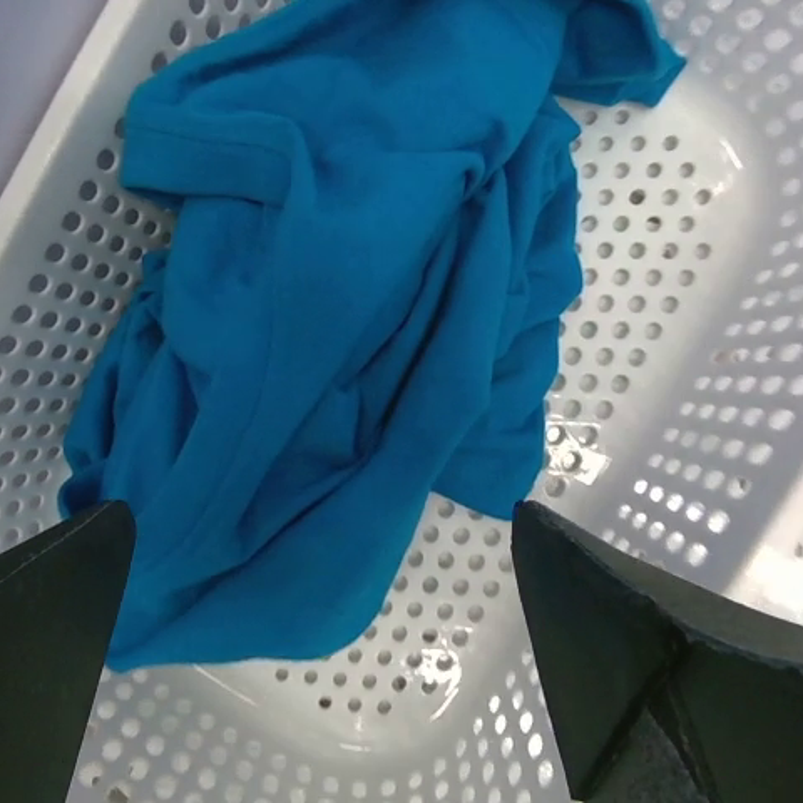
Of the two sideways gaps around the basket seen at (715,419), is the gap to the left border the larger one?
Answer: yes
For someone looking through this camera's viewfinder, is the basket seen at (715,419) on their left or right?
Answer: right
